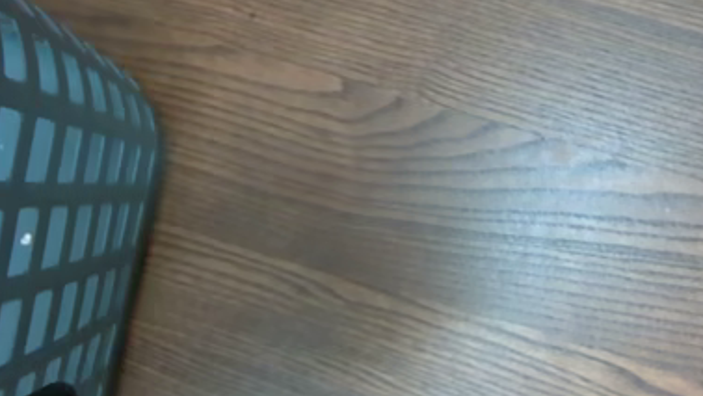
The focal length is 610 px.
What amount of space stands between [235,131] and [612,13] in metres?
0.25

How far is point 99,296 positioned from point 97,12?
7.59 inches

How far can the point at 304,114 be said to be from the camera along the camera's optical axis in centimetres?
39.4

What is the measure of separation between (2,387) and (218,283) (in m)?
0.15

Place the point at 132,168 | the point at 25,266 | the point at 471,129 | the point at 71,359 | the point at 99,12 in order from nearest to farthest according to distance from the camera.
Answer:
the point at 25,266 < the point at 71,359 < the point at 132,168 < the point at 471,129 < the point at 99,12

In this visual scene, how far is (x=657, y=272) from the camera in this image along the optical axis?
1.202 ft

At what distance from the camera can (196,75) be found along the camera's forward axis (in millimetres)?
403

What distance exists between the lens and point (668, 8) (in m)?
0.37

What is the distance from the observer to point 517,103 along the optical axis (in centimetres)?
37.8

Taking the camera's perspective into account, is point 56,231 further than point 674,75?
No

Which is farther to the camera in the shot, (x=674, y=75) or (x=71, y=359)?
(x=674, y=75)

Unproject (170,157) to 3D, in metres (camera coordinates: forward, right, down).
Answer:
(0.405, -0.118, -0.027)

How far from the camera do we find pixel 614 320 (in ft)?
1.21

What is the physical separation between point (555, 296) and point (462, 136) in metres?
0.12

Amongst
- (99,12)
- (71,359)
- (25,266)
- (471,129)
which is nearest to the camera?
(25,266)

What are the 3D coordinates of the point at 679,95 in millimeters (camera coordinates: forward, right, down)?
(366, 207, -64)

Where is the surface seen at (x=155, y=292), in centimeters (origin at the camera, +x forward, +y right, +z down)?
(40.5, -12.8, 6.2)

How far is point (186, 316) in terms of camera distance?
403mm

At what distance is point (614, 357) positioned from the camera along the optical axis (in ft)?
1.21

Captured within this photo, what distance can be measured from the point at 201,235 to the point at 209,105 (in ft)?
0.28

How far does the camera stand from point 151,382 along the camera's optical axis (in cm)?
40.5

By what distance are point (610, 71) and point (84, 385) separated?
0.36 meters

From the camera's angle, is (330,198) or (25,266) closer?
(25,266)
